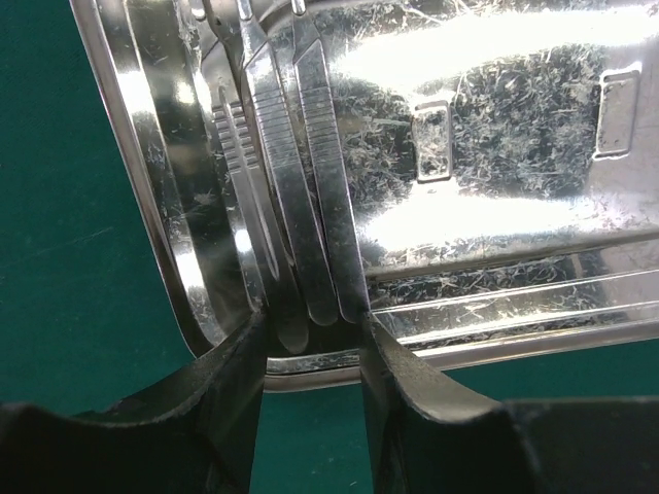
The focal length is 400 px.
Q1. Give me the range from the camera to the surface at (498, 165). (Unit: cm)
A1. It's 13.2cm away.

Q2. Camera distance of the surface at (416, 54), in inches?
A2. Approximately 4.7in.

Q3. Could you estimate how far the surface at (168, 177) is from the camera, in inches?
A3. Somewhere near 5.0in.

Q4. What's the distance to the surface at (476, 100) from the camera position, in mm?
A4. About 124mm.

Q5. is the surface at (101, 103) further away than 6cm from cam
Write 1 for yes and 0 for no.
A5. 1

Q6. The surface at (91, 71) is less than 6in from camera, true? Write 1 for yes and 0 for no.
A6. 1

